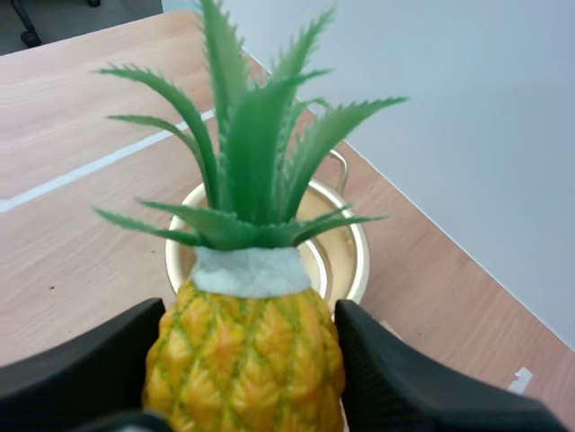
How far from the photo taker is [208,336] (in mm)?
85

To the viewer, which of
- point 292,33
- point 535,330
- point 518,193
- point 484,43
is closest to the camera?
point 484,43

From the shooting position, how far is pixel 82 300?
304 millimetres

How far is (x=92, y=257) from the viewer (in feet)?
1.065

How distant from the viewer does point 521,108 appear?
0.901 ft

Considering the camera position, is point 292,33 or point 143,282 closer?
point 143,282

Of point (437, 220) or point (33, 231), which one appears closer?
point (33, 231)

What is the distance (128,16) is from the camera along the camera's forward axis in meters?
1.592

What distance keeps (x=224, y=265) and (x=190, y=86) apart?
1.409ft

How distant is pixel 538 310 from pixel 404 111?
0.249 metres

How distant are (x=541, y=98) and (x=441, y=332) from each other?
22.2 cm

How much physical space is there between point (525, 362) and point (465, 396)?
0.359 meters

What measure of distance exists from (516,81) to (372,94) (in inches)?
5.72

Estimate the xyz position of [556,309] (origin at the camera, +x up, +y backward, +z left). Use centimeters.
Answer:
(-8.9, -34.2, -26.5)

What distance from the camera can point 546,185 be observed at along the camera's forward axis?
290 mm

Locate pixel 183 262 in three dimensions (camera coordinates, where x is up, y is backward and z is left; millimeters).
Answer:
(-33, -269, 82)

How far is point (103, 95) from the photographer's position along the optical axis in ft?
1.410

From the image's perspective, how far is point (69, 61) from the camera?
450mm

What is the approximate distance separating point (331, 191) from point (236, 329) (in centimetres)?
24.5

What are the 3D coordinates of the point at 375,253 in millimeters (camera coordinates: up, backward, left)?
(-36, -376, -93)

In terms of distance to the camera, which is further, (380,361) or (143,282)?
(143,282)

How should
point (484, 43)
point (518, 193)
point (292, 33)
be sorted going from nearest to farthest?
point (484, 43) → point (518, 193) → point (292, 33)

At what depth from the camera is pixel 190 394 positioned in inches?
3.18
